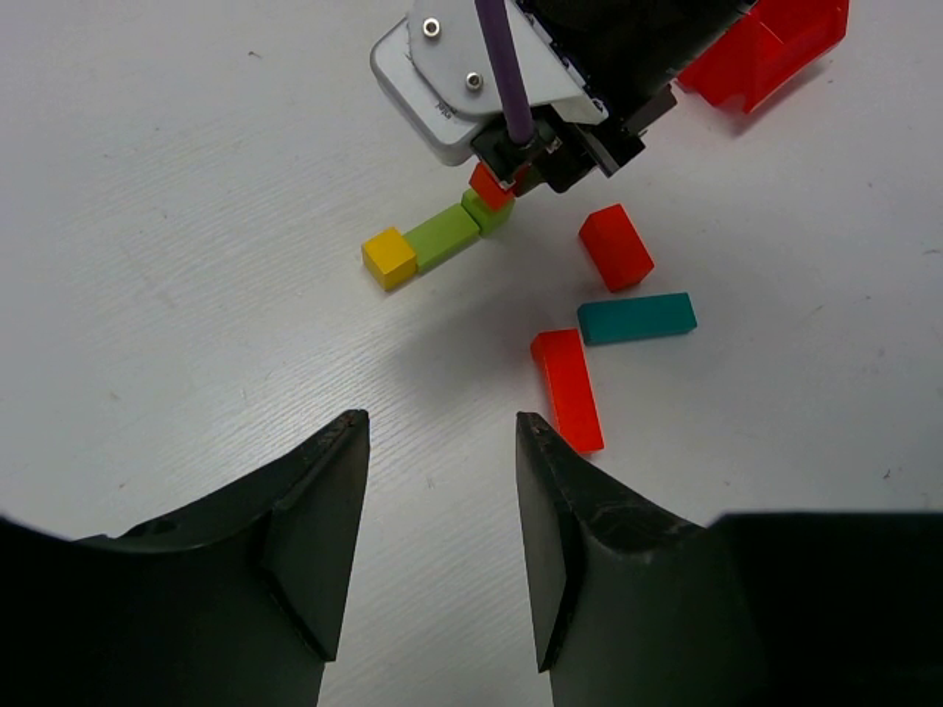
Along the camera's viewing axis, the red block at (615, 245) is 379 millimeters out.
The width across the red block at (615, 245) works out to 34 millimeters.
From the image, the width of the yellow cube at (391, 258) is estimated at 28 millimeters.
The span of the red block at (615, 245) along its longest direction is 55 millimeters.
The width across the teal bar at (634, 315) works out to 28 millimeters.
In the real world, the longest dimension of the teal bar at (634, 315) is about 79 millimeters.
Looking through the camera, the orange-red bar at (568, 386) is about 346 millimeters away.
